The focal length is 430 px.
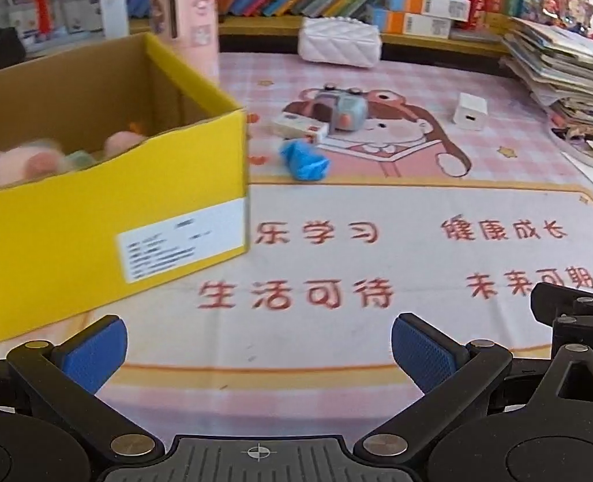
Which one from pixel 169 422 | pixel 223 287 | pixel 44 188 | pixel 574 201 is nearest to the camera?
pixel 44 188

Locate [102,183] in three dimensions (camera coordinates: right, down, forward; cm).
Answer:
(-10.4, -3.0, 21.4)

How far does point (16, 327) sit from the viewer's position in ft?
0.78

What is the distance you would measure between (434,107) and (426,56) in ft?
0.67

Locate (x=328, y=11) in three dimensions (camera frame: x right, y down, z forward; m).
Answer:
(0.063, -0.403, 0.685)

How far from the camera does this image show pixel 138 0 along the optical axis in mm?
638

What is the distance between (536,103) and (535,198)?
300mm

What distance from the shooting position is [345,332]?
0.898 feet

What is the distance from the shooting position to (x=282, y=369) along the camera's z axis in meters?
0.25

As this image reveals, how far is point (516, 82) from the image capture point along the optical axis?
65.4cm

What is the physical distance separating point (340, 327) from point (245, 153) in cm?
12.6

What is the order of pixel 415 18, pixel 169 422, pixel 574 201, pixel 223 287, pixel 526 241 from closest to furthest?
pixel 169 422, pixel 223 287, pixel 526 241, pixel 574 201, pixel 415 18

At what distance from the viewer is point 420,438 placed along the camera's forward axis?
0.06m

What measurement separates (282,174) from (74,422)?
1.137 feet

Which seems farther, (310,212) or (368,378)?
(310,212)

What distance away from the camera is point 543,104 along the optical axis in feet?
1.77

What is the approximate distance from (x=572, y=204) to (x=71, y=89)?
525mm

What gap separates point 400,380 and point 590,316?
0.14m

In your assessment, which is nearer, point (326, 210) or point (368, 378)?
point (368, 378)

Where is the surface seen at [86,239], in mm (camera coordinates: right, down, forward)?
(-122, 1, 231)

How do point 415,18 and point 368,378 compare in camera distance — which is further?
point 415,18

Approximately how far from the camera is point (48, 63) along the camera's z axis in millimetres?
325

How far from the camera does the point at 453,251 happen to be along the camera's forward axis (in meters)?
0.34
